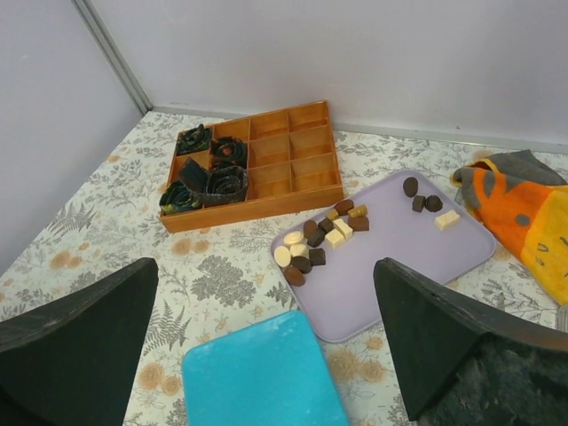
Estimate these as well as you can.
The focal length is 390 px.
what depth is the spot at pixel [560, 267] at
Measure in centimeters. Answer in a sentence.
The distance between the lens and the spot at pixel [560, 267] is 52.8 centimeters.
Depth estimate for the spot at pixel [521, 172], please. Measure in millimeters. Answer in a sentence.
The camera is separated from the spot at pixel [521, 172] by 606 millimeters.
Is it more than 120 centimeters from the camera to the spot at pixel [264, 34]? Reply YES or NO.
NO
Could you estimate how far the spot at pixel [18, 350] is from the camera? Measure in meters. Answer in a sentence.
Along the camera's viewing axis, the spot at pixel [18, 350] is 0.064 meters out.
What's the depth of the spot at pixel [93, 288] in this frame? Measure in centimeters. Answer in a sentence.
The spot at pixel [93, 288] lies at roughly 10.3 centimeters from the camera.
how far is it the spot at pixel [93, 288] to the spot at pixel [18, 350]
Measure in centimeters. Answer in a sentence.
The vector from the spot at pixel [93, 288] to the spot at pixel [18, 350] has a length of 4.0 centimeters.
